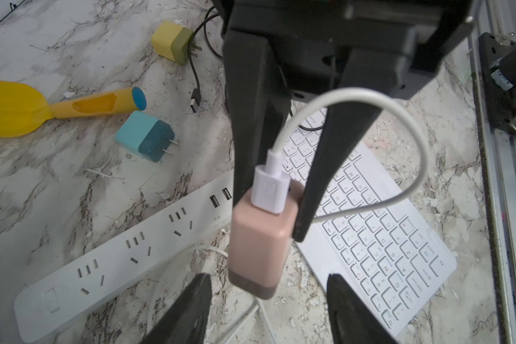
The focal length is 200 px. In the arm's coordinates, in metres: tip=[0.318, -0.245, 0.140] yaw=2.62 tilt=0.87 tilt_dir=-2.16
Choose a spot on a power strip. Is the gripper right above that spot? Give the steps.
Power strip: at (87, 281)
Where the gripper would land: (266, 281)
Error right in the picture ≈ -0.148 m
Error up in the picture ≈ -0.008 m
Picture right, in the arm's axes = (cos(yaw), sin(yaw)) = (cos(2.62), sin(2.62)) = (-0.867, 0.498)
Picture up, in the arm's axes = (-sin(yaw), cos(yaw)) = (-0.498, -0.867)
Move = error right · picture right + error up · picture up = -0.148 · (-0.867, 0.498) + (-0.008) · (-0.498, -0.867) = (0.132, -0.067) m
Target = tip + move = (0.318, -0.245) + (0.132, -0.067) = (0.450, -0.312) m
Length of the move = √(0.132² + (-0.067)²) = 0.148 m
Lined up (within 0.02 m)? 0.148 ≥ 0.02, so no
